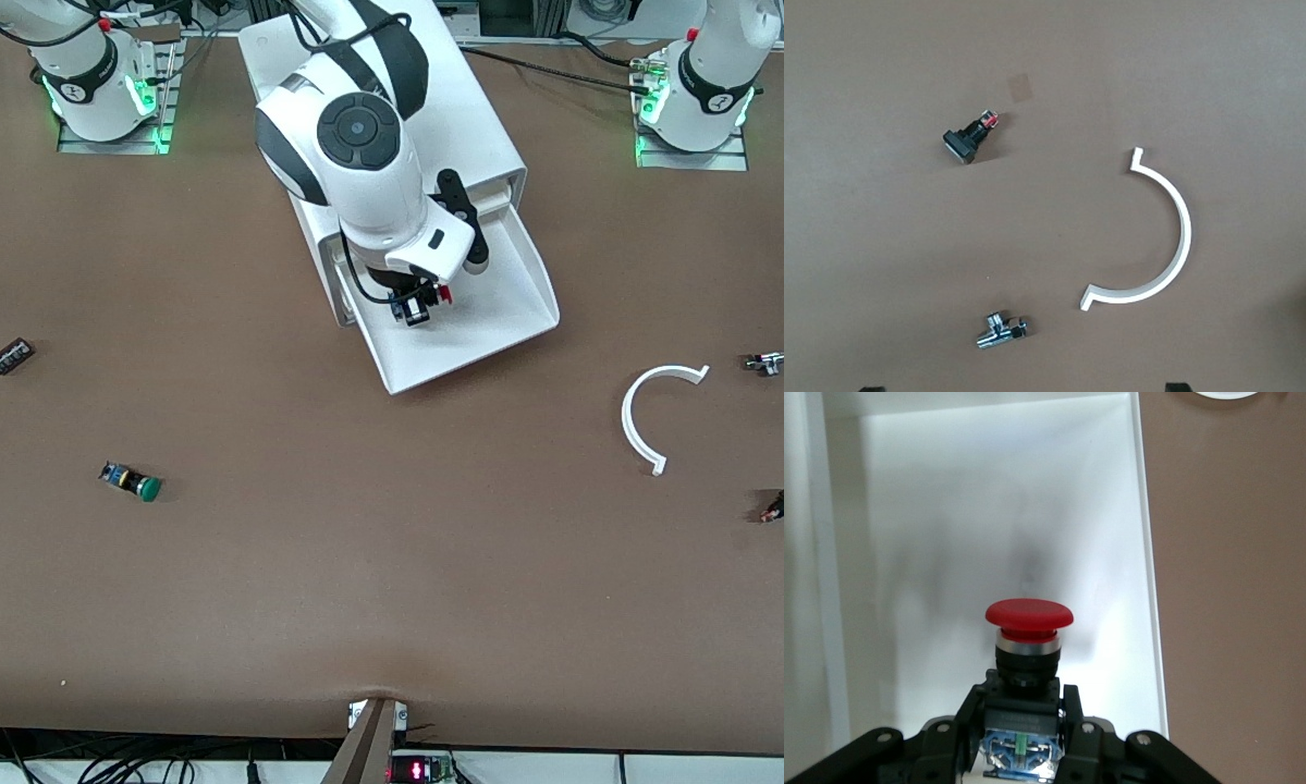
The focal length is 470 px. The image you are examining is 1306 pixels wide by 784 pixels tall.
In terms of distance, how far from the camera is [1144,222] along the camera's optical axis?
530 millimetres

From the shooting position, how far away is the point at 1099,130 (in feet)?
1.729

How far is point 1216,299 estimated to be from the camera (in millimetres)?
529

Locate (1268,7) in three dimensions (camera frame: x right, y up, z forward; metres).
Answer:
(0.239, 0.200, 0.501)

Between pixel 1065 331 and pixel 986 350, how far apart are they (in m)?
0.099

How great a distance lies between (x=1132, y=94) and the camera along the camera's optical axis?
0.521 meters

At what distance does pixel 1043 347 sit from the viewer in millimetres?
552

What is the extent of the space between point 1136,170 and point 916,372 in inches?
14.14

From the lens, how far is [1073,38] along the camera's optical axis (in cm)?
52.2

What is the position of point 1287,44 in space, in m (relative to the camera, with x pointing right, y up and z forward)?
(0.260, 0.163, 0.501)

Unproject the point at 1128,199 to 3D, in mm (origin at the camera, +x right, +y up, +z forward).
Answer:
(94, -5, 530)

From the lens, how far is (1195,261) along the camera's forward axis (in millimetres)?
528

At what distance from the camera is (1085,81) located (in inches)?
20.65

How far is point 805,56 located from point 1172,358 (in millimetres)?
550

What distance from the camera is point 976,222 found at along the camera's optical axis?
0.548 metres

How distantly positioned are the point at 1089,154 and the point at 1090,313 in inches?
7.26

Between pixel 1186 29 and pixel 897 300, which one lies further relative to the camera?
pixel 897 300

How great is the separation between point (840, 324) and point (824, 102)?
0.266 metres

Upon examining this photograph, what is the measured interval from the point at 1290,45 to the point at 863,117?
0.481 metres

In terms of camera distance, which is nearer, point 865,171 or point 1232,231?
point 1232,231
